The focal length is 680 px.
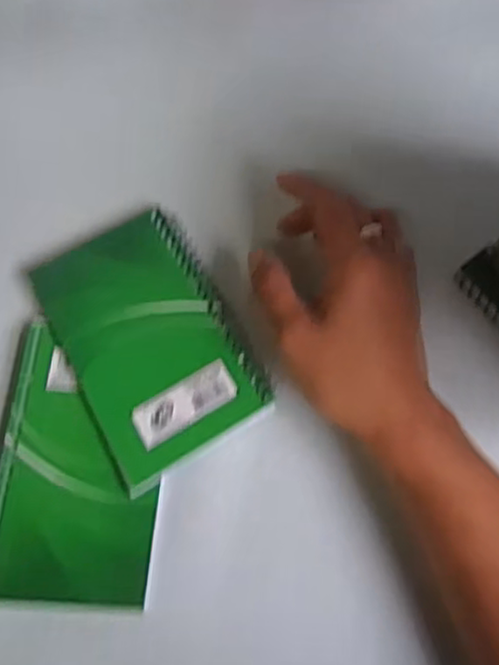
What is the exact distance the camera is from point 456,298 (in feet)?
1.203

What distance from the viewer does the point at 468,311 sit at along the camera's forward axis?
0.365 meters

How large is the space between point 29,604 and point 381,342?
0.200 m

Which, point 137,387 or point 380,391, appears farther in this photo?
point 137,387

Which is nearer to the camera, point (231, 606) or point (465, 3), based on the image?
point (231, 606)

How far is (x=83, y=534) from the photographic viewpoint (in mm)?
351

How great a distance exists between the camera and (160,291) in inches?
14.72

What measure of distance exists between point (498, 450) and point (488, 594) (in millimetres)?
79

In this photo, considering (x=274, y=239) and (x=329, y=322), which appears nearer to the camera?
(x=329, y=322)

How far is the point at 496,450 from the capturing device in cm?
35.1

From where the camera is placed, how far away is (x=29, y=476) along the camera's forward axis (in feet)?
1.182

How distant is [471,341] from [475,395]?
28 millimetres

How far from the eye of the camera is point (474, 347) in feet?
1.185

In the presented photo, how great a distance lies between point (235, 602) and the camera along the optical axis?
1.143ft

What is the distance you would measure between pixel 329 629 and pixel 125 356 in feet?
0.531

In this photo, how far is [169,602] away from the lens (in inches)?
13.66

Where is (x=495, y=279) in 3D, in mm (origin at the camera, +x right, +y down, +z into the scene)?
(134, -29, 360)

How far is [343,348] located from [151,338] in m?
0.106

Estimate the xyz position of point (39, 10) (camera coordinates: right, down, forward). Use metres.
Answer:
(-0.138, -0.212, 0.433)

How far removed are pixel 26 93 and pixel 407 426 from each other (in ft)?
0.983

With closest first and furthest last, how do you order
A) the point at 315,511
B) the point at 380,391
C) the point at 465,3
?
the point at 380,391 → the point at 315,511 → the point at 465,3

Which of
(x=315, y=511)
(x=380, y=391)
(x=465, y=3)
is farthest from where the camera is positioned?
(x=465, y=3)

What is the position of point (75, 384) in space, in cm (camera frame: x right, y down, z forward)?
(-8.8, 2.4, 36.7)
